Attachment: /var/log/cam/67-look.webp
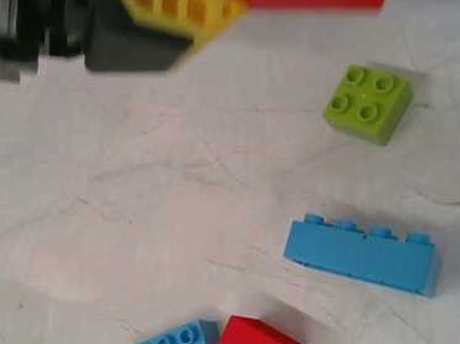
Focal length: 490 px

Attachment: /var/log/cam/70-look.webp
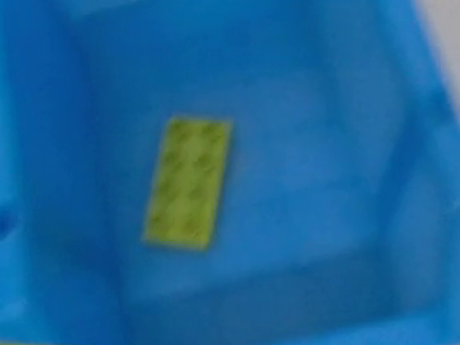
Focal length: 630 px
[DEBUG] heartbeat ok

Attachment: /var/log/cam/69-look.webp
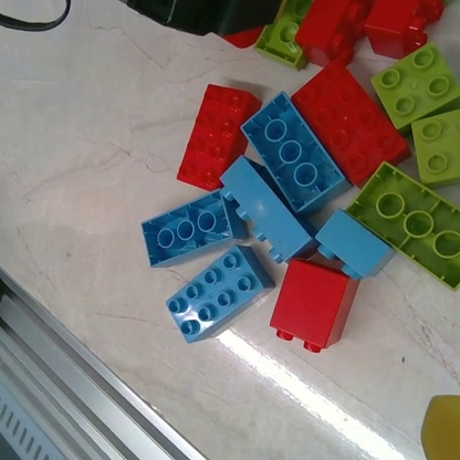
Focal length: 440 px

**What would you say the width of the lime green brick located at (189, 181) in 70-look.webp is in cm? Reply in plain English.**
The width across the lime green brick located at (189, 181) in 70-look.webp works out to 3.4 centimeters.

